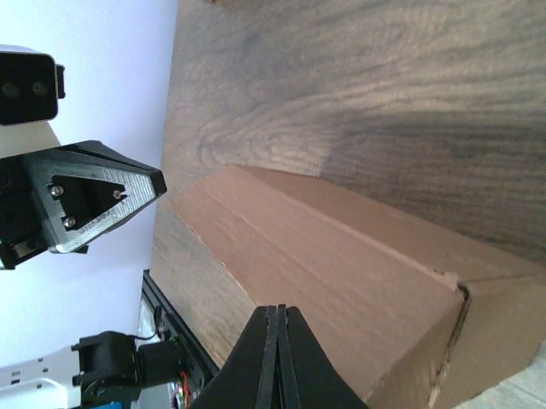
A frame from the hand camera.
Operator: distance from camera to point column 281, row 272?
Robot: 13.2cm.
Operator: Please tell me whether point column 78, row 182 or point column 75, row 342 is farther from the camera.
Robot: Point column 75, row 342.
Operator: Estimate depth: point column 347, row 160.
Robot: 26.6cm.
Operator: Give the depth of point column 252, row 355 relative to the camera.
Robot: 6.5cm.
